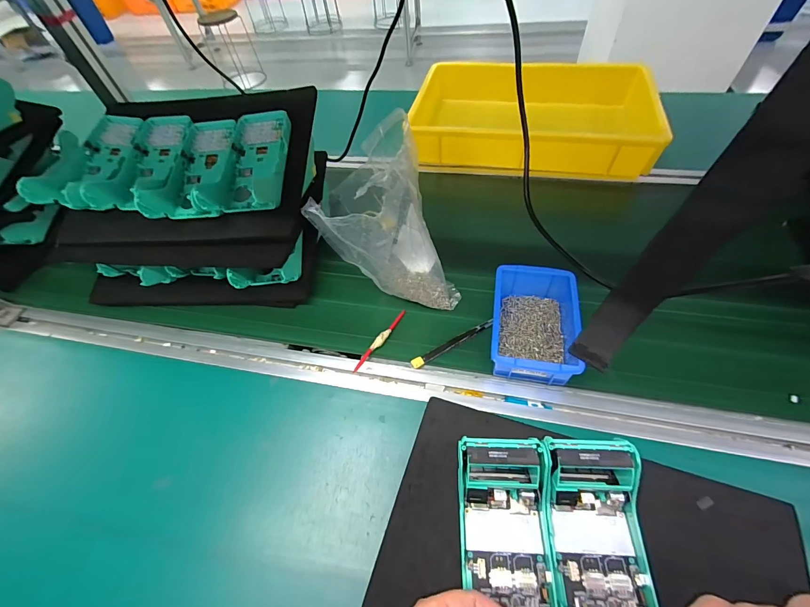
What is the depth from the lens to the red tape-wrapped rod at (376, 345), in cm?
46.5
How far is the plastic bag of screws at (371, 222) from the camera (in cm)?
44.6
